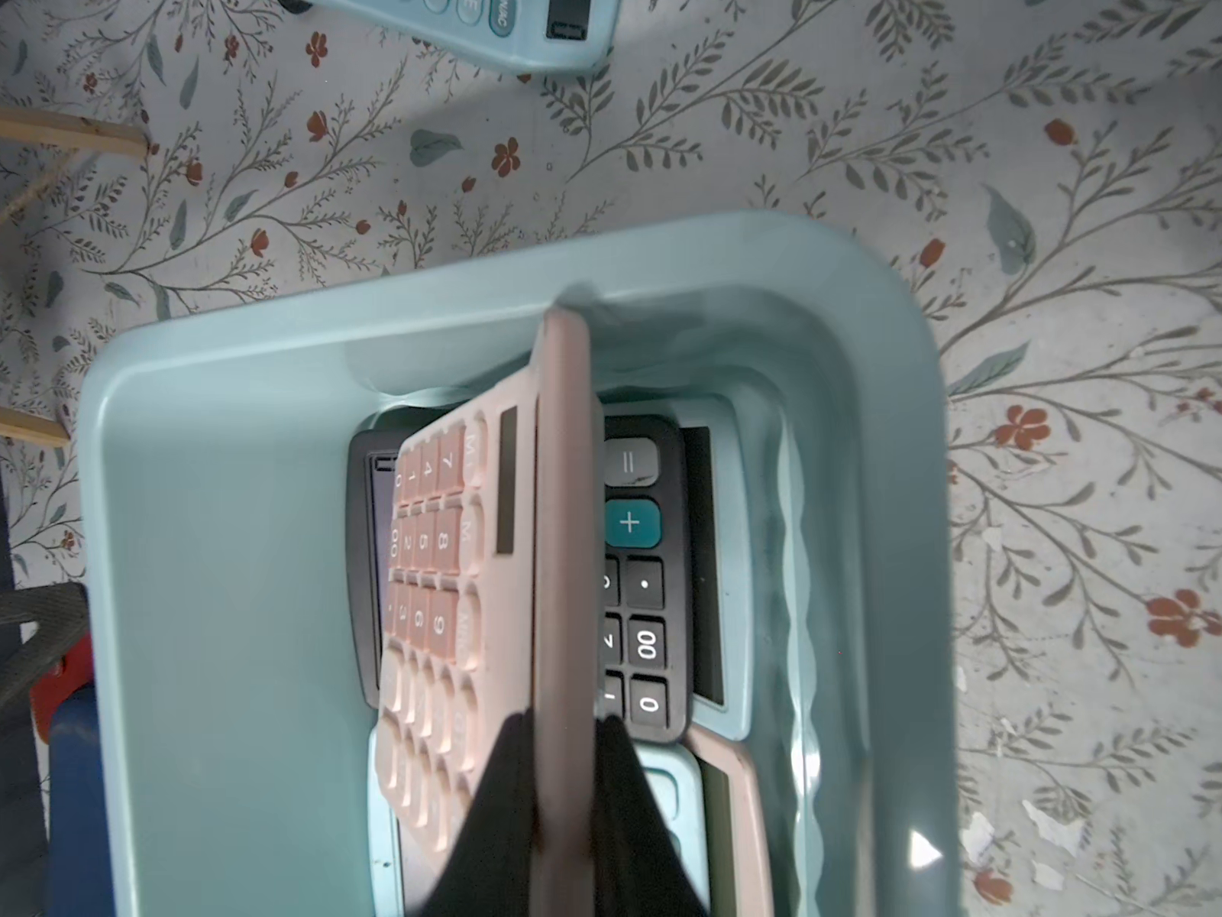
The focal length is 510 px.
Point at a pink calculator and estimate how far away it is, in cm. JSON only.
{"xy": [472, 475], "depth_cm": 12.1}
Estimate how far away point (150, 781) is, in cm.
15.5
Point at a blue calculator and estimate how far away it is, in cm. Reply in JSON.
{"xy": [518, 36], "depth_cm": 22.4}
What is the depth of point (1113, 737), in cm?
18.4
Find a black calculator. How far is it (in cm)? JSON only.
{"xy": [645, 510], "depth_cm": 19.0}
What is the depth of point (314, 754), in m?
0.208
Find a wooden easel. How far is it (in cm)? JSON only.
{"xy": [100, 135], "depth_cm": 32.6}
